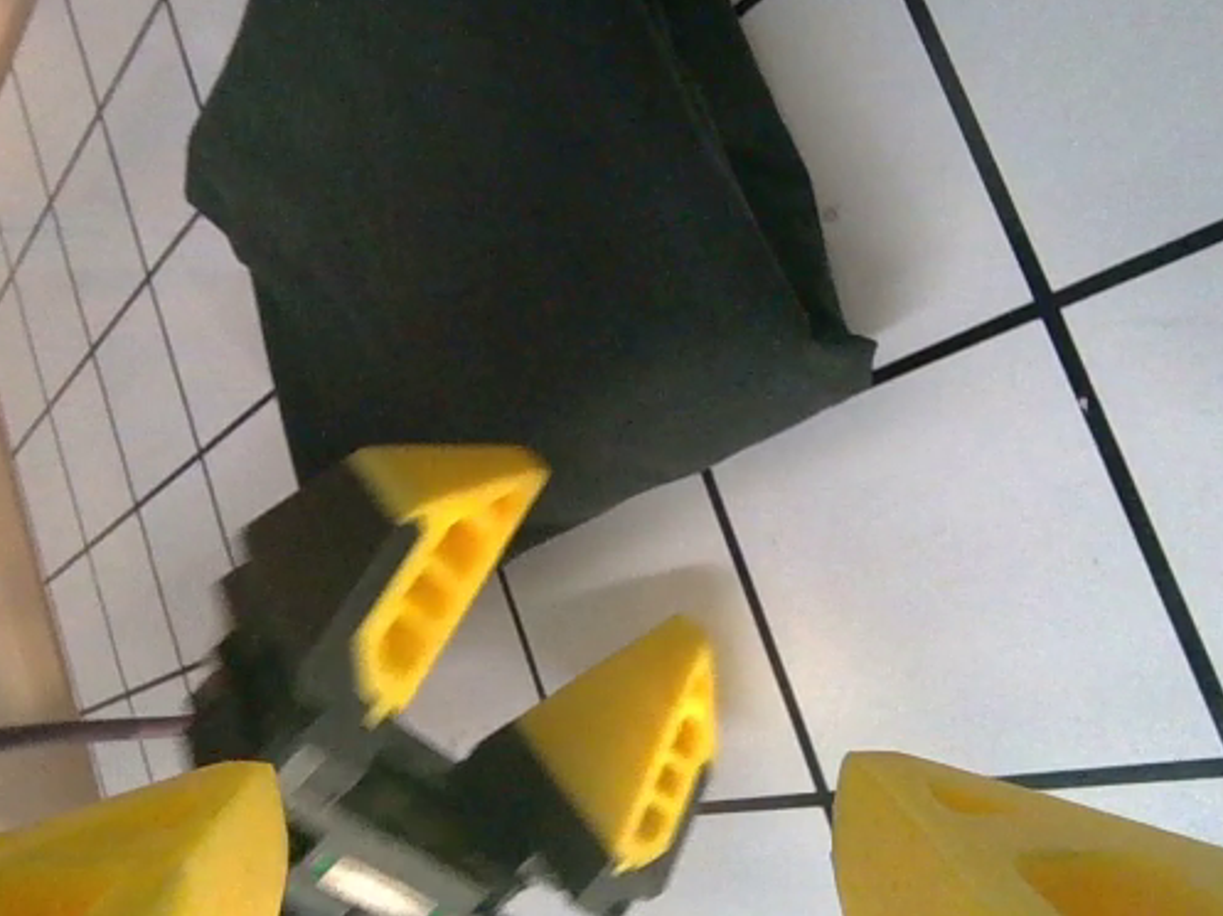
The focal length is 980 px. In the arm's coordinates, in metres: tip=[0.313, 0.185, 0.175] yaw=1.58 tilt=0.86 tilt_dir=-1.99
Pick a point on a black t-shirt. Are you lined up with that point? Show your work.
Black t-shirt: at (490, 193)
Where the gripper would land if it went straight down: (1112, 526)
Gap right in the picture ≈ -0.171 m
Gap up in the picture ≈ 0.084 m
Picture right, in the arm's axes = (cos(yaw), sin(yaw)) = (cos(1.58), sin(1.58)) = (-0.009, 1.000)
Picture up, in the arm's axes = (-sin(yaw), cos(yaw)) = (-1.000, -0.009)
Move = gap right × picture right + gap up × picture up = -0.171 × (-0.009, 1.000) + 0.084 × (-1.000, -0.009) = (-0.082, -0.172) m
Target = tip + move = (0.313, 0.185) + (-0.082, -0.172) = (0.231, 0.013) m
Distance to move = √((-0.082)² + (-0.172)²) = 0.191 m
Lined up (within 0.02 m)? 0.191 ≥ 0.02, so no
